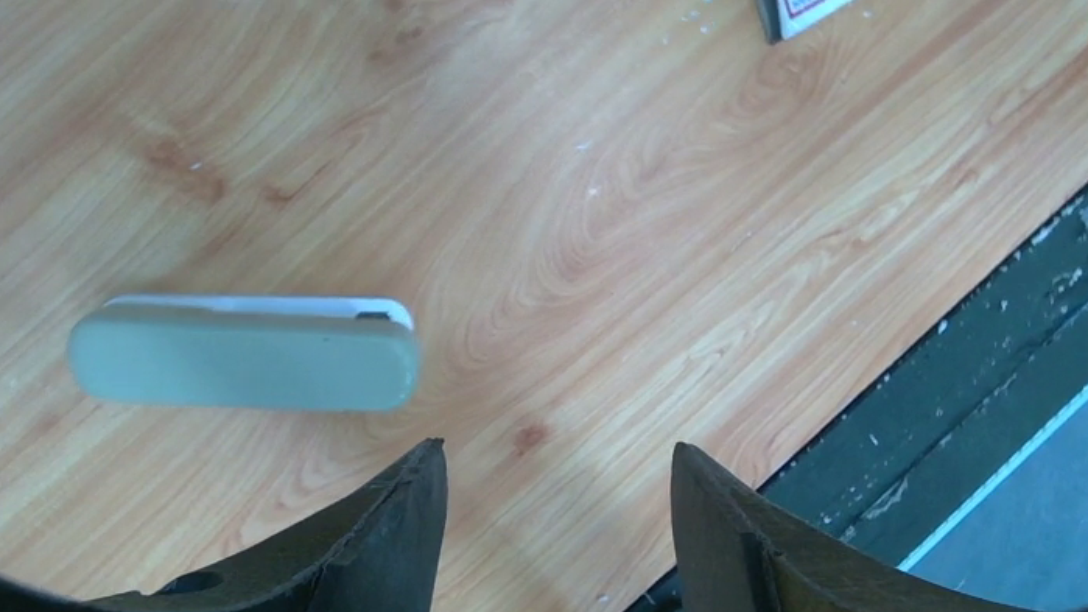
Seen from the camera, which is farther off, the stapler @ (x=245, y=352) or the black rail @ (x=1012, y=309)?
The black rail is farther.
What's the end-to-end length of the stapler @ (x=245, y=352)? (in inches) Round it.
It measures roughly 4 inches.
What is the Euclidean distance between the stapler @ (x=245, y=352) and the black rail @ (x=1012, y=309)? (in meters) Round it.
Approximately 0.39 meters.
